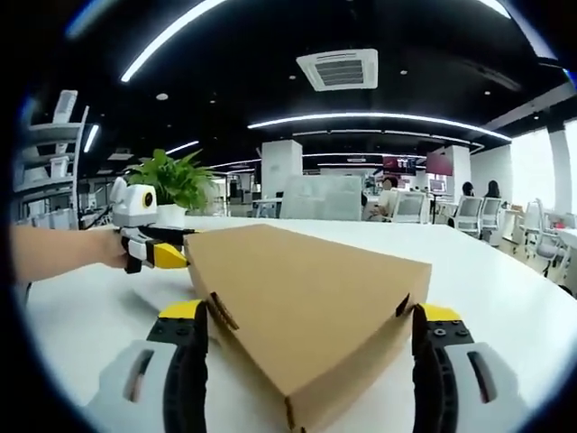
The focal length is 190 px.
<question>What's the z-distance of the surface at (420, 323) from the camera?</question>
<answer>8.2cm.</answer>
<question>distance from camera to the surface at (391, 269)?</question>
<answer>12.8cm.</answer>
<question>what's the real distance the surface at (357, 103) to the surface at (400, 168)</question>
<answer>144.4cm.</answer>
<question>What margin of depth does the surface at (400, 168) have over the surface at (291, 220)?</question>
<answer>190.7cm.</answer>
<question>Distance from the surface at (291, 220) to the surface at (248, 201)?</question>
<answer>436.5cm.</answer>
